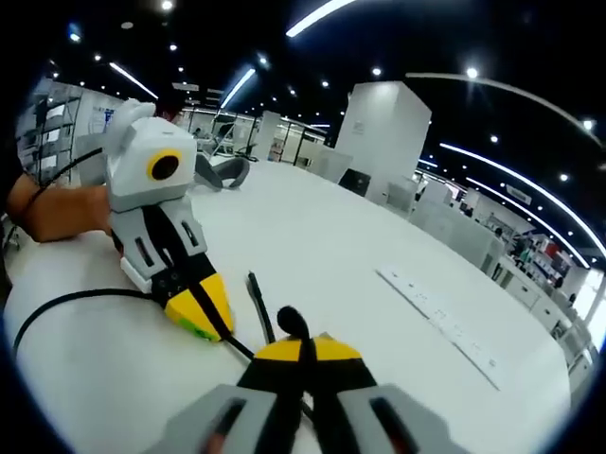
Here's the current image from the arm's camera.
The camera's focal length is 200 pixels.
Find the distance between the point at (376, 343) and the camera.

Estimated at 7 inches.

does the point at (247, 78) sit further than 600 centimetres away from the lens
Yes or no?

No

